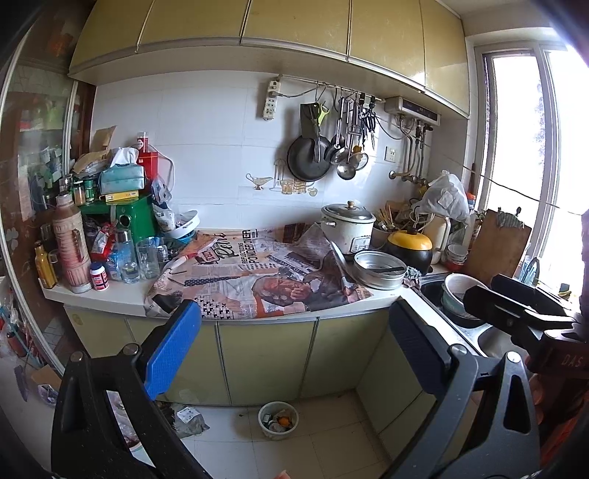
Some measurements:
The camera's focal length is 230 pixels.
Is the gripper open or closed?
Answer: The gripper is open.
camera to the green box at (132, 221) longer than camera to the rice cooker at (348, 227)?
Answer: no
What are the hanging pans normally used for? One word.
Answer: Cooking
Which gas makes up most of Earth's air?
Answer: Nitrogen
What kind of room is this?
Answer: A kitchen
